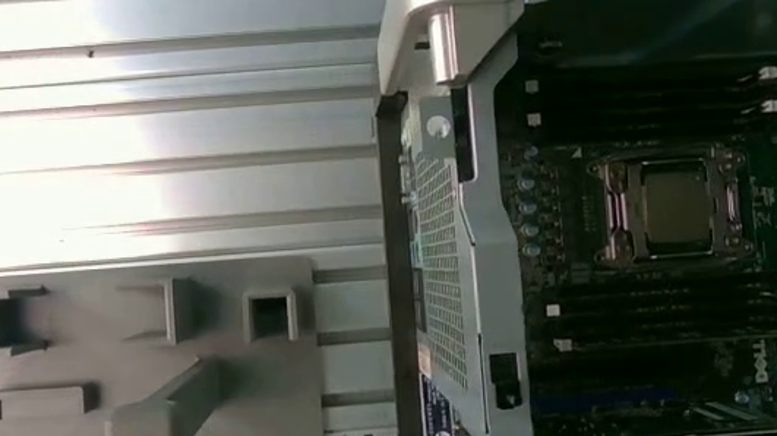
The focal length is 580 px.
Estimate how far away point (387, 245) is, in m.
0.358
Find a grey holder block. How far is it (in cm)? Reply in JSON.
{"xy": [148, 432], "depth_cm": 22.6}
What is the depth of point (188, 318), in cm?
35.4
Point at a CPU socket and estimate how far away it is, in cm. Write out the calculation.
Position in the image: (672, 204)
Edges: (607, 211), (738, 201)
Size in the image = √((738 − 607)² + (211 − 201)²) = 131 px
Real size ≈ 8.4 cm
Distance = focal length × real size ÷ size in the image = 580 × 8.4 ÷ 131 = 37.2 cm
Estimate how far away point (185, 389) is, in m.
0.279
